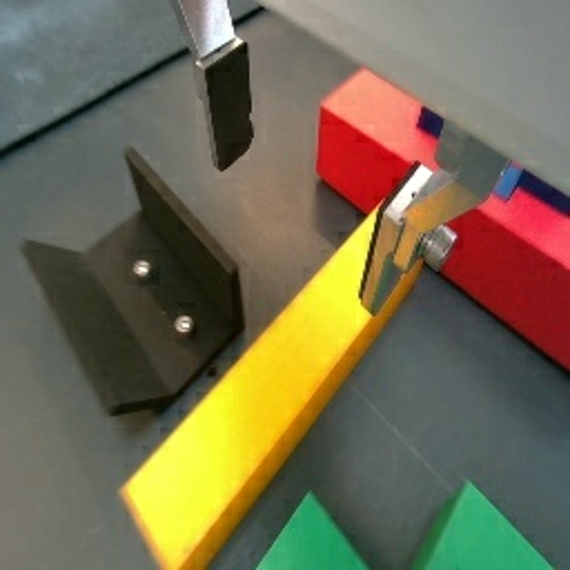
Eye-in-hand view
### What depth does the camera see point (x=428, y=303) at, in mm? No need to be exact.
About 241 millimeters.

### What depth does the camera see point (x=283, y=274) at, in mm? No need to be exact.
About 254 millimeters.

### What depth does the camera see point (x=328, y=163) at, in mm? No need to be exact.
About 282 millimeters.

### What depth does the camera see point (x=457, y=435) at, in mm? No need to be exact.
About 199 millimeters.

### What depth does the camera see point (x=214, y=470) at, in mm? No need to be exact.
About 156 millimeters.

